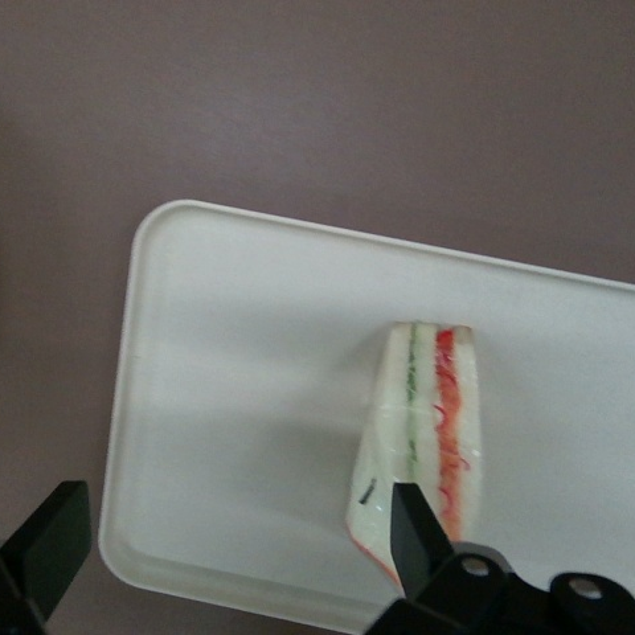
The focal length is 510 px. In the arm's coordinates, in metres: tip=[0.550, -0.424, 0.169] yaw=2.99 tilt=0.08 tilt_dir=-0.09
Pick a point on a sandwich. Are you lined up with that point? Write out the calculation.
Sandwich: at (427, 425)
Going straight down, the gripper lands at: (283, 363)
Offset right in the picture ≈ 0.079 m
Offset up in the picture ≈ -0.019 m
Picture right, in the arm's axes = (cos(yaw), sin(yaw)) = (cos(2.99), sin(2.99)) = (-0.989, 0.151)
Picture up, in the arm's axes = (-sin(yaw), cos(yaw)) = (-0.151, -0.989)
Move = offset right × picture right + offset up × picture up = 0.079 × (-0.989, 0.151) + (-0.019) × (-0.151, -0.989) = (-0.075, 0.031) m
Target = tip + move = (0.550, -0.424) + (-0.075, 0.031) = (0.475, -0.393) m
Distance to move = √((-0.075)² + 0.031²) = 0.081 m
Lined up (within 0.02 m)? 0.081 ≥ 0.02, so no
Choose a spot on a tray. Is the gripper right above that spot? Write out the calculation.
Tray: at (226, 397)
Going straight down, the gripper lands at: (283, 363)
Offset right in the picture ≈ -0.037 m
Offset up in the picture ≈ -0.023 m
Picture right, in the arm's axes = (cos(yaw), sin(yaw)) = (cos(2.99), sin(2.99)) = (-0.989, 0.151)
Picture up, in the arm's axes = (-sin(yaw), cos(yaw)) = (-0.151, -0.989)
Move = offset right × picture right + offset up × picture up = -0.037 × (-0.989, 0.151) + (-0.023) × (-0.151, -0.989) = (0.040, 0.017) m
Target = tip + move = (0.550, -0.424) + (0.040, 0.017) = (0.590, -0.407) m
Distance to move = √(0.040² + 0.017²) = 0.043 m
Lined up (within 0.02 m)? 0.043 ≥ 0.02, so no
